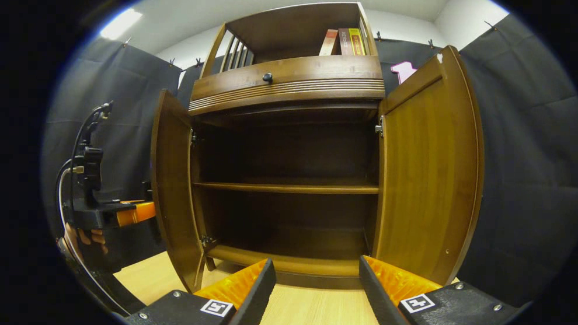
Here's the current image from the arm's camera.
The front-to-back separation from the spot at pixel (302, 187) back to the spot at pixel (272, 146) is 406 millimeters.
From the look of it, the spot at pixel (284, 167) is 848 millimeters from the camera.
Along the camera's viewing axis, the spot at pixel (263, 51) is 894 millimeters out.
